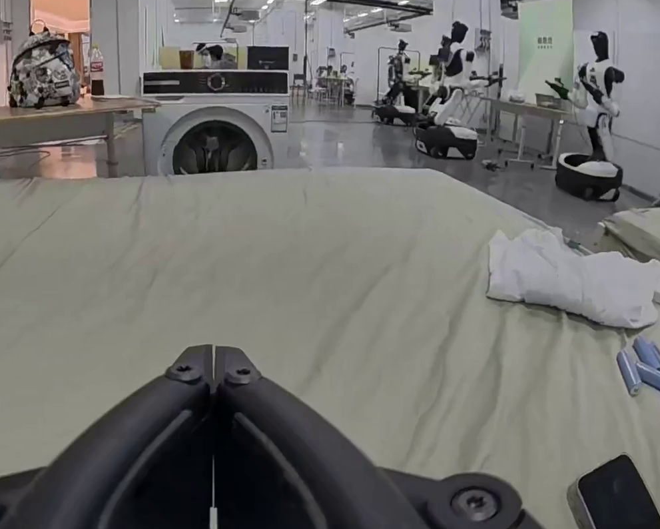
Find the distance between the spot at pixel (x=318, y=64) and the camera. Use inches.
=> About 275.2 in.
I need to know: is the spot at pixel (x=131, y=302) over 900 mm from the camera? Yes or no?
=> No.
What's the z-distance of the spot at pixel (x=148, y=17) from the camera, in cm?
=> About 516.9 cm.
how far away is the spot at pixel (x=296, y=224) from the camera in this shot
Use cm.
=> About 67.6 cm.
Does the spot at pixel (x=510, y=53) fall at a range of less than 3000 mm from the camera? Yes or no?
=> No.
